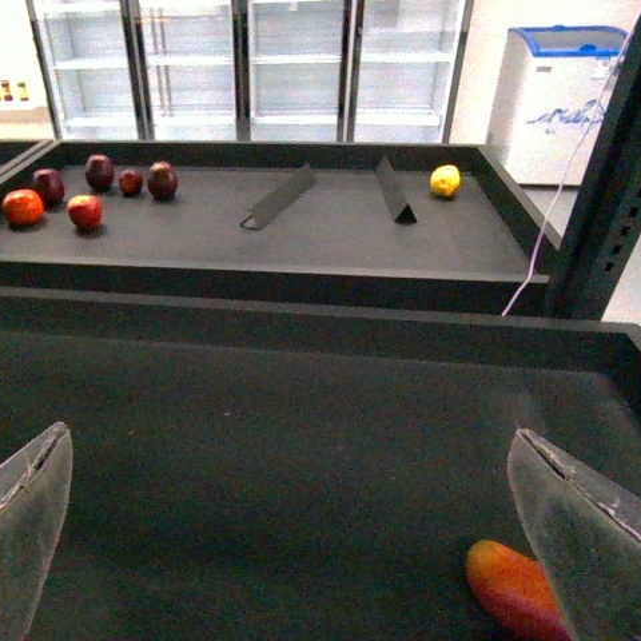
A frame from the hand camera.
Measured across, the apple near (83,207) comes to 71 mm.
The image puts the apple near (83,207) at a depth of 1158 mm.
